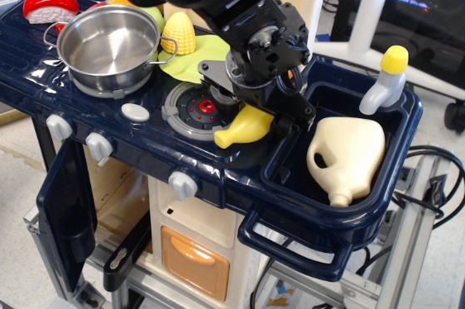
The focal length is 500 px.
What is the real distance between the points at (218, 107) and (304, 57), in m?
0.124
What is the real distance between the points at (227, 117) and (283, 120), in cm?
6.9
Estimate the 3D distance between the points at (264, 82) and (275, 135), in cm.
8.3
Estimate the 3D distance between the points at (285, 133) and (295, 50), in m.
0.104
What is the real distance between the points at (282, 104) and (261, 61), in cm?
9.2
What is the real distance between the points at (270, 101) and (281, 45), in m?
0.098
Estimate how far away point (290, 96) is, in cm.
39.8
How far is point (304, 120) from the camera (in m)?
0.389
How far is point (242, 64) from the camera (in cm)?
34.6
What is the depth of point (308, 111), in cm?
39.1
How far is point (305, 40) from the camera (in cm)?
33.5
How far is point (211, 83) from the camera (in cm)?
43.0
